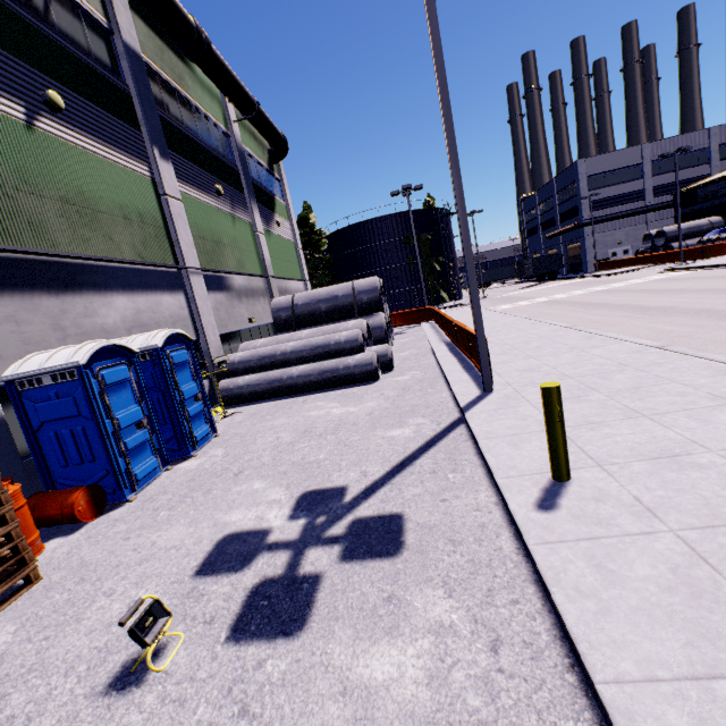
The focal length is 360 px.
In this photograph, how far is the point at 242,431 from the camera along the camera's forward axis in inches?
379

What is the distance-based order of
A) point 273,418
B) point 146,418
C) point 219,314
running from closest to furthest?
1. point 146,418
2. point 273,418
3. point 219,314

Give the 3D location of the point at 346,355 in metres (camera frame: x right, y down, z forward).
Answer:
(-0.58, -0.26, 12.73)

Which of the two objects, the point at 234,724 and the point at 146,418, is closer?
the point at 234,724

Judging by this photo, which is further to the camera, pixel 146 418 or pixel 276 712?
pixel 146 418

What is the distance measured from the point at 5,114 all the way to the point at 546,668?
12701mm

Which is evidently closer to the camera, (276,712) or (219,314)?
(276,712)

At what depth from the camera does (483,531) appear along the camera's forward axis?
13.1 ft

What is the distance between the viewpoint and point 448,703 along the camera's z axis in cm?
243

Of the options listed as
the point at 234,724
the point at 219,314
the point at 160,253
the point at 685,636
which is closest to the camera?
the point at 685,636

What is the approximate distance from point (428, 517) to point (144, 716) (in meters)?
3.07

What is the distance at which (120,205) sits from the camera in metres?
10.6

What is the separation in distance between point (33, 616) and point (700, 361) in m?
11.4

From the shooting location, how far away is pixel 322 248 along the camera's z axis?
1889 inches

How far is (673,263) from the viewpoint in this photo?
1412 inches

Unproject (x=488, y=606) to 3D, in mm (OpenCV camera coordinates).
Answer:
(1063, 2063, 3078)

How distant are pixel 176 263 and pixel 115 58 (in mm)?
6570

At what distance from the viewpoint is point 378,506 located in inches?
192

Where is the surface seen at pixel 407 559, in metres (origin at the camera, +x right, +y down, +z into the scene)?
(0.47, 2.06, 3.80)

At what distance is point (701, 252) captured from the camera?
32.9m

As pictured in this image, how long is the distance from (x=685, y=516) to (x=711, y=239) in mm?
45731

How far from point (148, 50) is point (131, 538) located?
16.8 m

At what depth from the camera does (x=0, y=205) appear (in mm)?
7309
